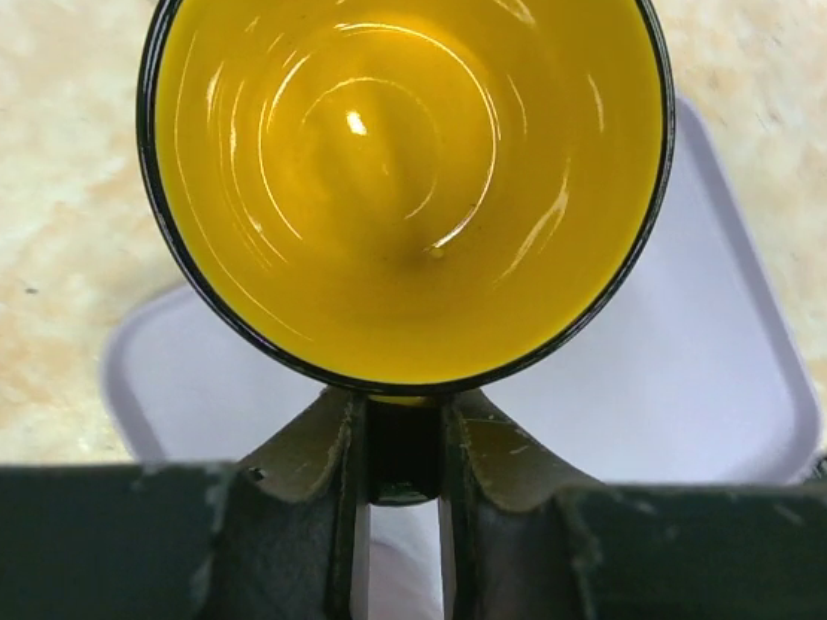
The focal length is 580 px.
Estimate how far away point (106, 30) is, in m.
0.255
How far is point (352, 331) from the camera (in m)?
0.115
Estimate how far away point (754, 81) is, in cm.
30.3
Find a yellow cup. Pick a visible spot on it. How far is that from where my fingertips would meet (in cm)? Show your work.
Where the fingertips would meet: pixel (409, 365), depth: about 14.9 cm
Yellow cup: pixel (406, 131), depth: about 14.4 cm
Ahead = object depth - fingertip depth = 14.4 - 14.9 = -0.5 cm
Right of the fingertips: about -0.1 cm
Down from the fingertips: about -5.8 cm
Total distance = sqrt(ahead^2 + right^2 + down^2) = sqrt((-0.5)^2 + (-0.1)^2 + (-5.8)^2) = 5.8 cm
